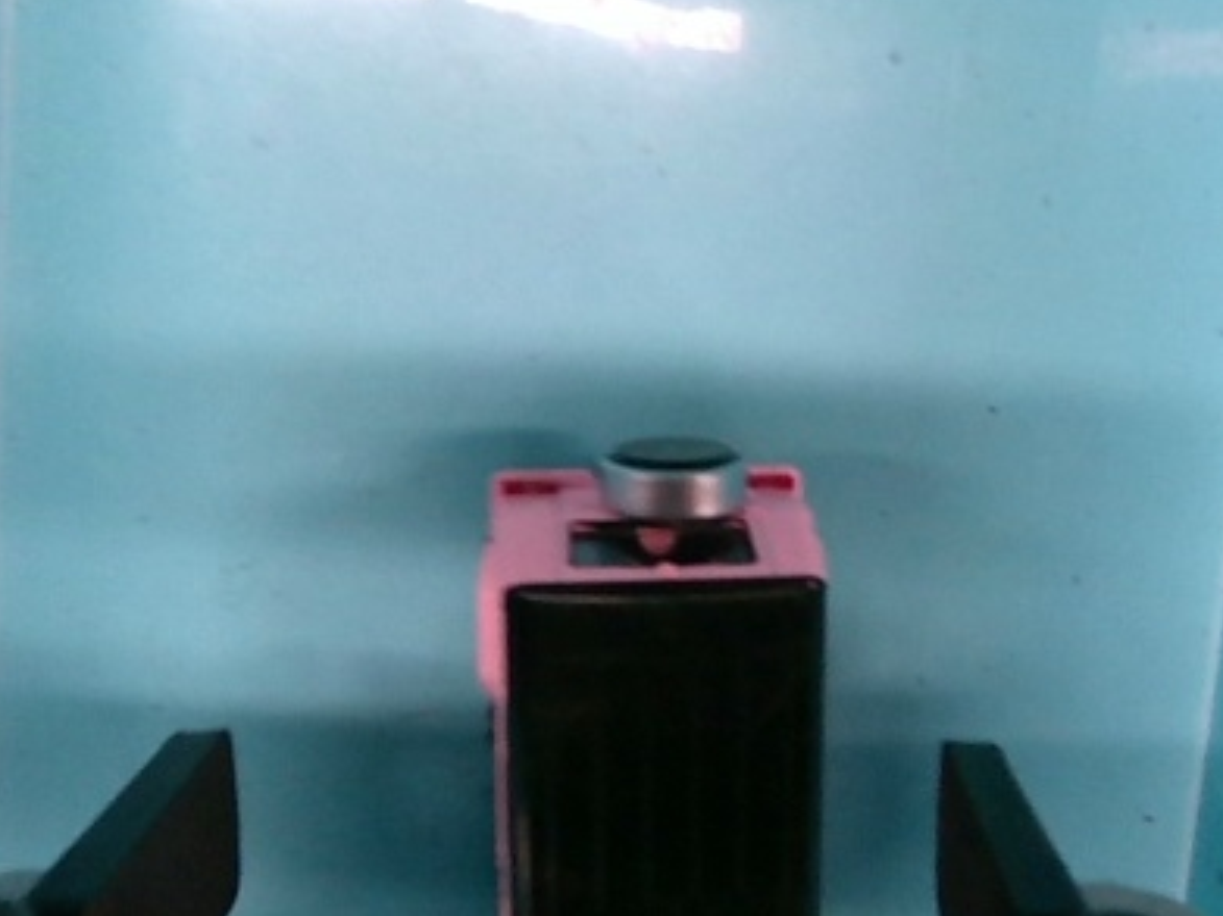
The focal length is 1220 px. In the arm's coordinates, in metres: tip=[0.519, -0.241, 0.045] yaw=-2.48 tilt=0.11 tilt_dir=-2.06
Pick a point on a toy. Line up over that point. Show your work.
Toy: pixel (655, 786)
Going straight down, the gripper lands at: (597, 773)
Error right in the image ≈ 0.009 m
Error up in the image ≈ 0.000 m
Image right, in the arm's axes = (cos(yaw), sin(yaw)) = (cos(-2.48), sin(-2.48)) = (-0.789, -0.614)
Image up, in the arm's axes = (-sin(yaw), cos(yaw)) = (0.614, -0.789)
Move = error right * image right + error up * image up = 0.009 * (-0.789, -0.614) + 0.000 * (0.614, -0.789) = (-0.007, -0.006) m
Target = tip + move = (0.519, -0.241) + (-0.007, -0.006) = (0.512, -0.247) m
Distance to move = sqrt((-0.007)^2 + (-0.006)^2) = 0.009 m
Lined up to begin with (within 0.02 m)? 0.009 < 0.02, so yes
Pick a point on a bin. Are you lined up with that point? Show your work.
Bin: pixel (611, 142)
Going straight down, the gripper lands at: (597, 773)
Error right in the image ≈ 0.007 m
Error up in the image ≈ 0.088 m
Image right, in the arm's axes = (cos(yaw), sin(yaw)) = (cos(-2.48), sin(-2.48)) = (-0.789, -0.614)
Image up, in the arm's axes = (-sin(yaw), cos(yaw)) = (0.614, -0.789)
Move = error right * image right + error up * image up = 0.007 * (-0.789, -0.614) + 0.088 * (0.614, -0.789) = (0.049, -0.074) m
Target = tip + move = (0.519, -0.241) + (0.049, -0.074) = (0.568, -0.315) m
Distance to move = sqrt(0.049^2 + (-0.074)^2) = 0.089 m
Lined up (within 0.02 m)? 0.089 >= 0.02, so no
